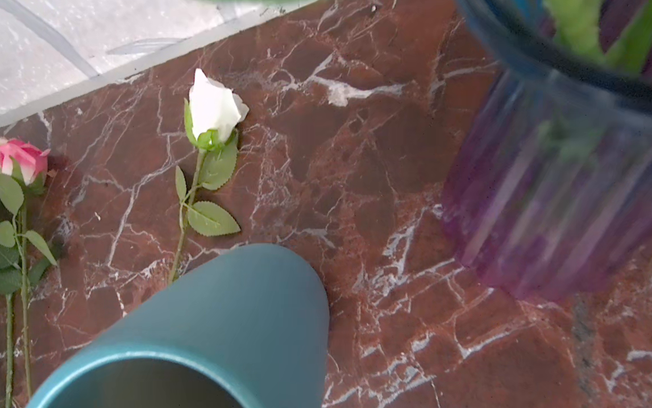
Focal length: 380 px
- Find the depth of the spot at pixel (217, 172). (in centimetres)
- 35.9 cm
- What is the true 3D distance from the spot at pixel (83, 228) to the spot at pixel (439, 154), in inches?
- 14.4 in
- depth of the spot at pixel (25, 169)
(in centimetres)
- 40.3 cm
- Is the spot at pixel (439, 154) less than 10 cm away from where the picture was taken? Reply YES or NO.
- NO
